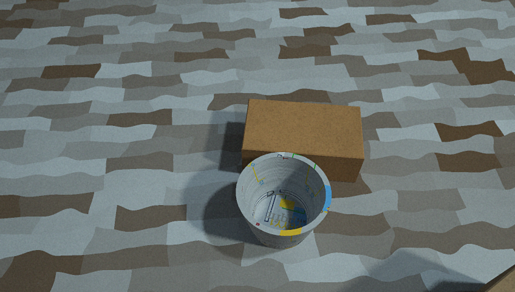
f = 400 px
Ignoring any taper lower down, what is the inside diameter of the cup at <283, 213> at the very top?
5.7 cm
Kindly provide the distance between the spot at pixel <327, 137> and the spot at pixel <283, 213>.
6.8 cm
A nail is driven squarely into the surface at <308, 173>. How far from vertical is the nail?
79°
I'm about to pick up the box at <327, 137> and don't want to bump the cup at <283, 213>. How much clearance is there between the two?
1.0 cm
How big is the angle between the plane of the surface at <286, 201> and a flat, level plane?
0°
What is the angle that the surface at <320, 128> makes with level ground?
0°
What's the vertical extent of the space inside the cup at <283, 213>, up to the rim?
4.1 cm
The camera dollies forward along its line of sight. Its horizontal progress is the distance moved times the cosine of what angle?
53°
